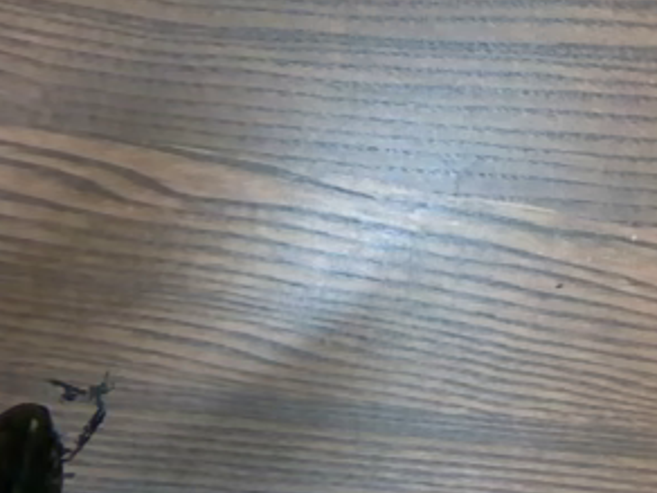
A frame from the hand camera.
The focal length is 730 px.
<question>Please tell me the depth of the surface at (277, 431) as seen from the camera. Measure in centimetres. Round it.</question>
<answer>The camera is 24 centimeters from the surface at (277, 431).</answer>
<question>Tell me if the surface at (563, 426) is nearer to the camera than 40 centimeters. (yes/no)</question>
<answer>yes</answer>
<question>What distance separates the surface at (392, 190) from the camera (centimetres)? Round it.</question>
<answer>Around 24 centimeters.</answer>
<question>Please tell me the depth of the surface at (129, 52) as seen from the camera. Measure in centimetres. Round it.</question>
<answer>About 23 centimeters from the camera.</answer>
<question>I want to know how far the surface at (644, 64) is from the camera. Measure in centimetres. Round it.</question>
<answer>25 centimeters from the camera.</answer>
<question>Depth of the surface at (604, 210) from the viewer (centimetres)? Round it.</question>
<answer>The depth is 25 centimeters.</answer>
